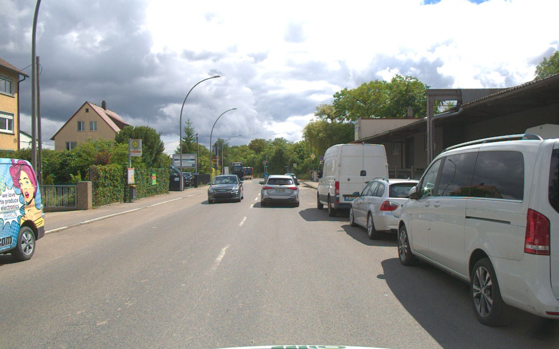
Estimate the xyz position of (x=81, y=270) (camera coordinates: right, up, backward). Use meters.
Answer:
(-3.31, -1.54, -7.70)

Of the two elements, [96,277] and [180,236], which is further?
[180,236]

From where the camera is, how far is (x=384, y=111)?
70.4m

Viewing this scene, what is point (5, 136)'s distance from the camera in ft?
117

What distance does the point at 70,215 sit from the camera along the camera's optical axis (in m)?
17.8

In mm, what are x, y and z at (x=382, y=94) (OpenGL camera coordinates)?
(15579, 11703, -74453)

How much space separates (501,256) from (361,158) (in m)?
11.7

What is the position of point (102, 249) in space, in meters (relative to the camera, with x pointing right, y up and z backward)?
(-3.72, -1.53, -9.64)

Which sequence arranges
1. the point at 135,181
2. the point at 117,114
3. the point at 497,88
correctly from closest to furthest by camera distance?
the point at 497,88 < the point at 135,181 < the point at 117,114

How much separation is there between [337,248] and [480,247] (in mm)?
4775

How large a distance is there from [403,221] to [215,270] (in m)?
3.48

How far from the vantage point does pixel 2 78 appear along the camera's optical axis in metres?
35.4

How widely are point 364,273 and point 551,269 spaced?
137 inches

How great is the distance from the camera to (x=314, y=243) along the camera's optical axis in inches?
409

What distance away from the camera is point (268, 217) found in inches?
639

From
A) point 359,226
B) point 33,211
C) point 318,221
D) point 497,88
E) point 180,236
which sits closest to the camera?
point 33,211

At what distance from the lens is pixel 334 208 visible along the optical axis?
17.1 metres

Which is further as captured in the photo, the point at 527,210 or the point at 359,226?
the point at 359,226

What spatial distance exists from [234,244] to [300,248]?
1.46 meters

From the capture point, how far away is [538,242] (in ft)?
13.2

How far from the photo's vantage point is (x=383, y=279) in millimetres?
6930

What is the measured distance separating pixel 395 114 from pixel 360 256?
6306cm

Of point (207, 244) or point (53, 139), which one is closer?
point (207, 244)
